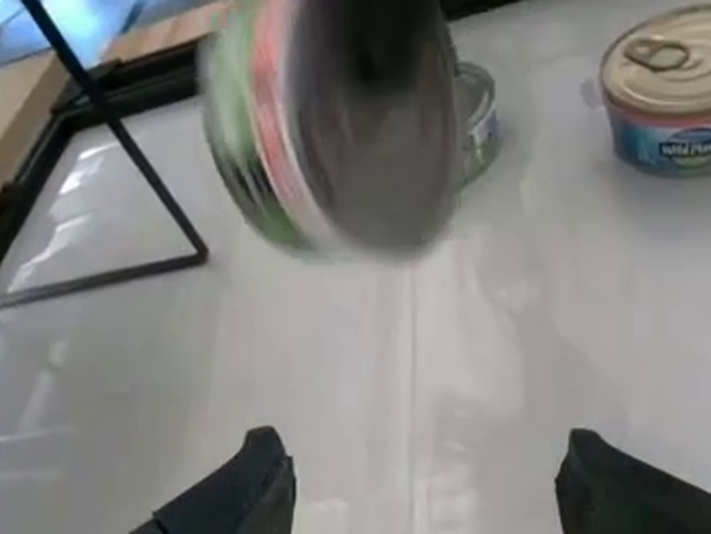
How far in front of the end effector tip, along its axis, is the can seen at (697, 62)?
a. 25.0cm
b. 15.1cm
a
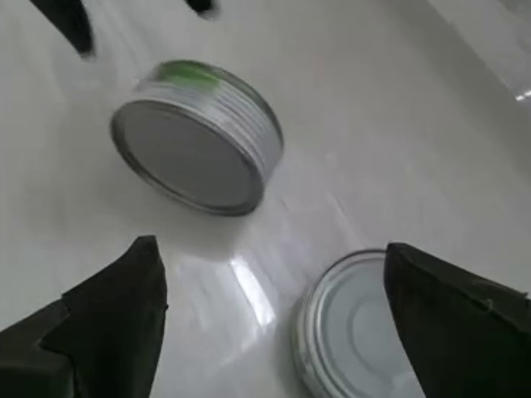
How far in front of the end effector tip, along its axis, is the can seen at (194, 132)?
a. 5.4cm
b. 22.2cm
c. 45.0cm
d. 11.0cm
d
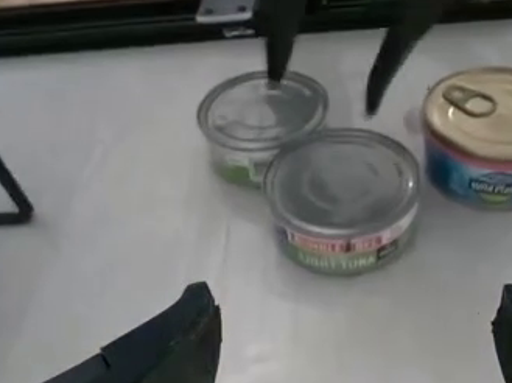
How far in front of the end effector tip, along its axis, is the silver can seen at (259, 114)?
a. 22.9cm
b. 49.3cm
a
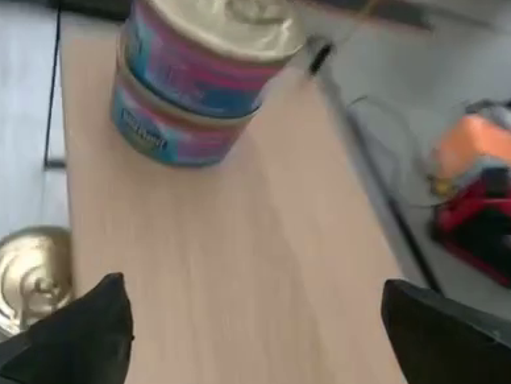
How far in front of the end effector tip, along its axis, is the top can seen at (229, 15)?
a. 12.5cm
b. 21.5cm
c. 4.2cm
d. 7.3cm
a
